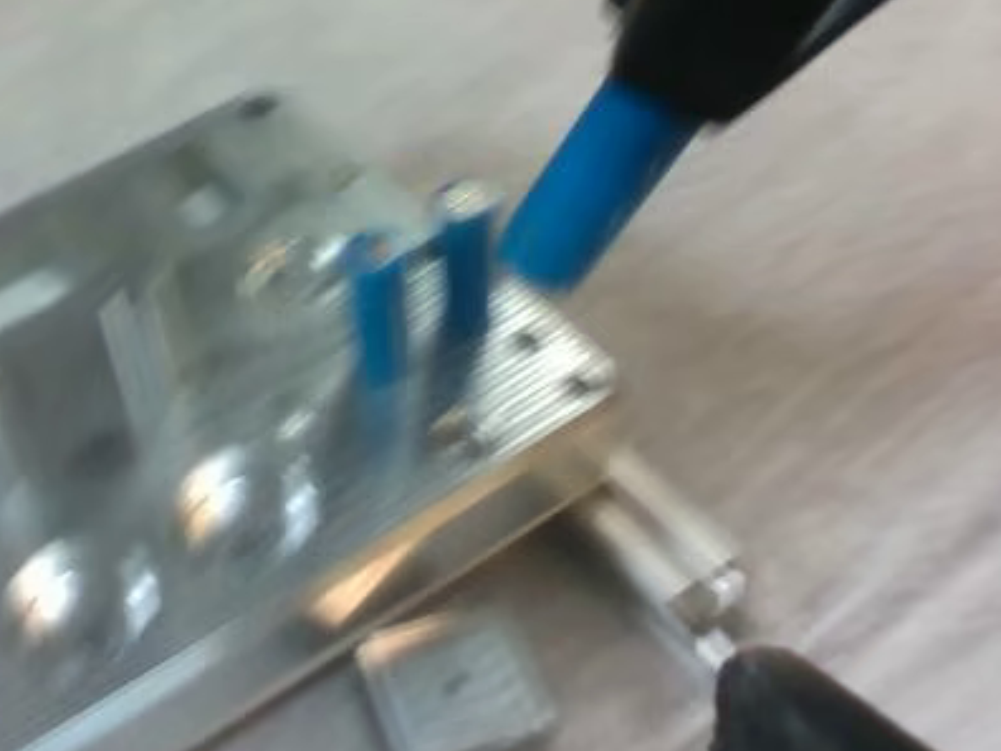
- Which would the camera see as farther away: the held cylinder @ (587, 185) or the fixture @ (94, 426)?
(a) the fixture
(b) the held cylinder
- (a)
- would the held cylinder @ (587, 185) be more than 3 centimetres across
(a) No
(b) Yes
- (a)
- What distance is there between the held cylinder @ (587, 185) and the fixture @ (94, 426)?
(a) 22 centimetres
(b) 10 centimetres
- (a)
